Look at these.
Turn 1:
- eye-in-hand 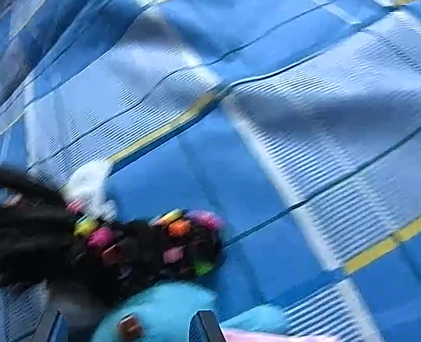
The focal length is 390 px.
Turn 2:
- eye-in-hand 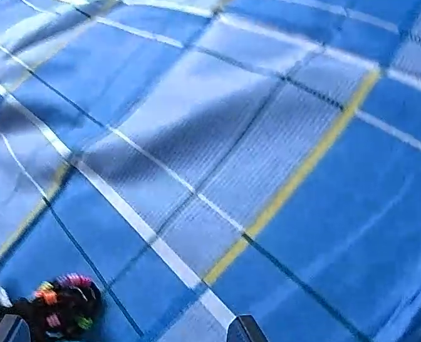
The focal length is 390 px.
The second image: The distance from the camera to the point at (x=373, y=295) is 0.158 m.
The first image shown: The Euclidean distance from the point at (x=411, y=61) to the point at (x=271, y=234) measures 0.164 m.
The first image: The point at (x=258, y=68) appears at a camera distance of 0.289 m.
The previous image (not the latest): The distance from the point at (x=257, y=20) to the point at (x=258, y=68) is 0.067 m.
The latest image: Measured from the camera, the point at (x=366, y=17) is 0.245 m away.
